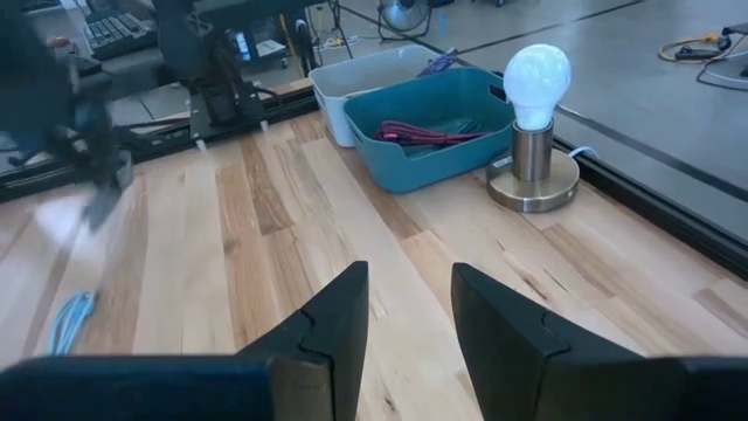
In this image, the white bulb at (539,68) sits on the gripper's right.
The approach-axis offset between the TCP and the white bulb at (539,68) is 26.1cm.
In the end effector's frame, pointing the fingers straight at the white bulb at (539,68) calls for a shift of 13.3cm to the right and 5.7cm up.
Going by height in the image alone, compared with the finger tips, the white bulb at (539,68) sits higher.
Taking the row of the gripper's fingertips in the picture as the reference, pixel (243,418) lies below it.
